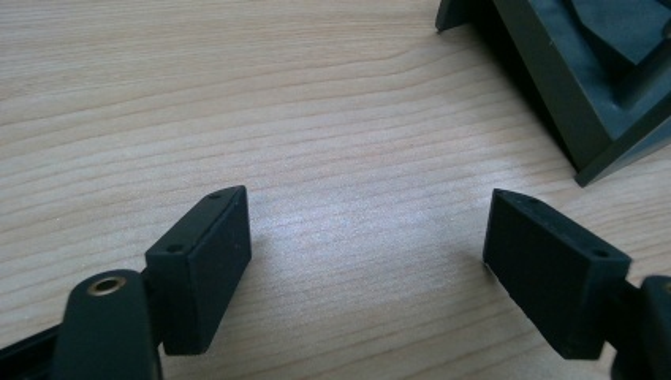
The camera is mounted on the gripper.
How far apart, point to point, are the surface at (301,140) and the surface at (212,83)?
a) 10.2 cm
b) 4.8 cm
b)
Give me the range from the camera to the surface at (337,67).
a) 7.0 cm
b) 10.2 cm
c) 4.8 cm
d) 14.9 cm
d)
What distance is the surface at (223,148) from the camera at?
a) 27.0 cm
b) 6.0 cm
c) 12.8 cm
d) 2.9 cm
c)
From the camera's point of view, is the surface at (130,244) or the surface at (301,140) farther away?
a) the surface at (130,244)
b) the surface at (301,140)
b)
